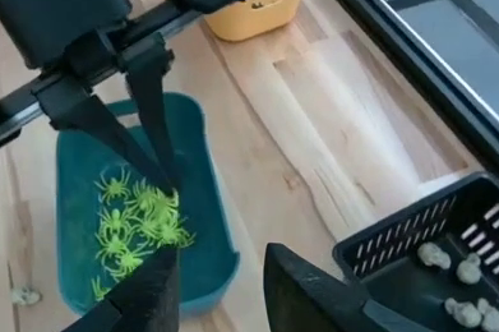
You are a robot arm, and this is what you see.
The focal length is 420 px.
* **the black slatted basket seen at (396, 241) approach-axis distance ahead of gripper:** 134 millimetres.
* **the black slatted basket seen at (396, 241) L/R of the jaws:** Right.
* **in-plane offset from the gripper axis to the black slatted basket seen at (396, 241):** Right 116 millimetres, then down 60 millimetres.
